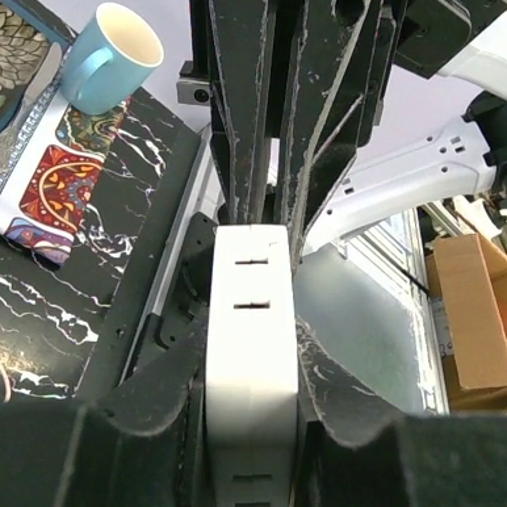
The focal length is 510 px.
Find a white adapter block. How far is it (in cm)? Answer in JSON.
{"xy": [252, 344], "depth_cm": 9.6}
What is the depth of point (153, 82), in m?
0.714
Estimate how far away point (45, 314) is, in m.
0.440
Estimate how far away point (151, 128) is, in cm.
66.9
